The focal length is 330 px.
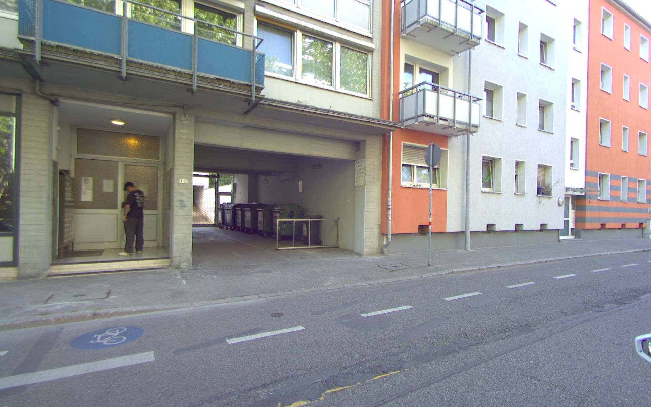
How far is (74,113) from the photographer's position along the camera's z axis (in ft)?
25.0

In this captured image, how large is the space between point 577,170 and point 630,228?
7536 millimetres

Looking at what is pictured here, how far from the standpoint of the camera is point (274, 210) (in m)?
13.5

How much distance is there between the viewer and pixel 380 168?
10.4 m

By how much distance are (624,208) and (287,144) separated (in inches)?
821

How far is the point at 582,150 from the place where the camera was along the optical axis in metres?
16.8

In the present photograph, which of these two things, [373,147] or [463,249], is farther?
[463,249]

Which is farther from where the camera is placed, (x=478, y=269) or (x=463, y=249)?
(x=463, y=249)

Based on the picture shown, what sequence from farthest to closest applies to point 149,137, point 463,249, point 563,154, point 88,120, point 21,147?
point 563,154 > point 463,249 > point 149,137 > point 88,120 > point 21,147

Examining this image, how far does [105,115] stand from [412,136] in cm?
843

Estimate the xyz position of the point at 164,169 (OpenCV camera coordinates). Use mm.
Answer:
(-4500, -968, 9194)

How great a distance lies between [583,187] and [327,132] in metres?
13.7

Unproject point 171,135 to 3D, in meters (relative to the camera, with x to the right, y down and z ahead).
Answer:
(-3.48, -1.51, 7.43)

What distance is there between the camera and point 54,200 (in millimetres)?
6928

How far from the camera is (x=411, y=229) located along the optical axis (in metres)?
10.8

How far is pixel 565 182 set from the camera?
1593 cm

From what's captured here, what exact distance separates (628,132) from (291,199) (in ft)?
66.1

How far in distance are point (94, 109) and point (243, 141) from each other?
323 cm

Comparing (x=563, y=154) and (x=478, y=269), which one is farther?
(x=563, y=154)

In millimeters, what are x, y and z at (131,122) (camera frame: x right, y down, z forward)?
(-4978, -2031, 8465)

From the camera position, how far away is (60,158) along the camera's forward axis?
8.22 metres

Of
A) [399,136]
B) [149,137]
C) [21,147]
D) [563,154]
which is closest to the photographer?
[21,147]

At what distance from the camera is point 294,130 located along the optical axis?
9309 mm
